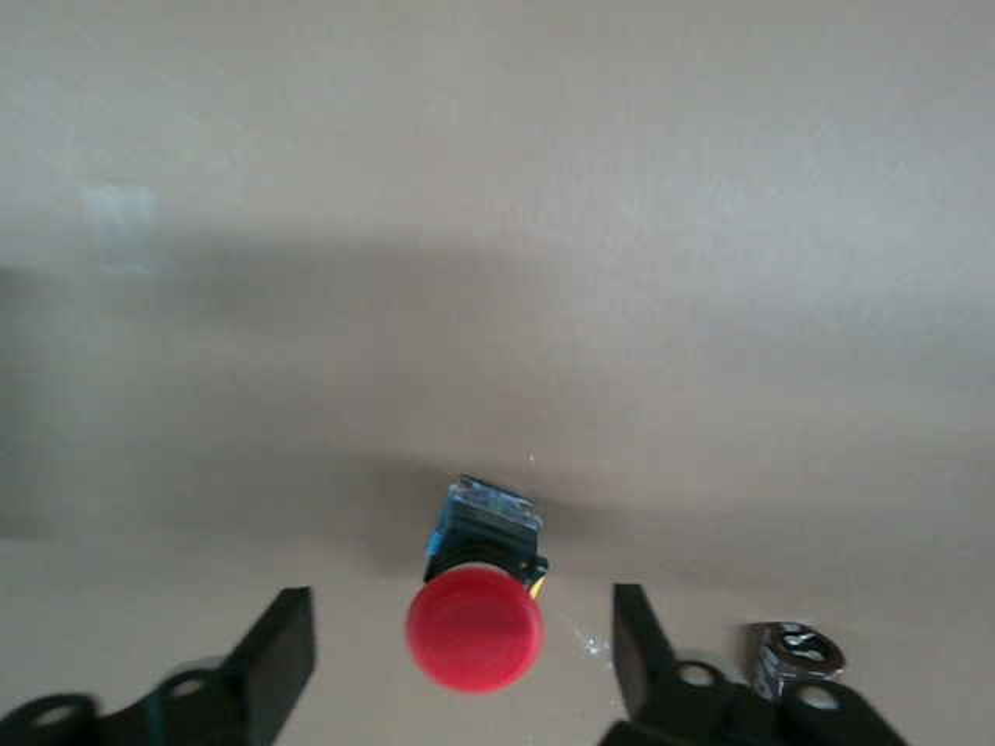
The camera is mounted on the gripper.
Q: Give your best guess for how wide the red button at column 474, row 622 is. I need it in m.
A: Roughly 0.038m.
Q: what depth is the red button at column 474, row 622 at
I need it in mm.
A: Roughly 167mm.
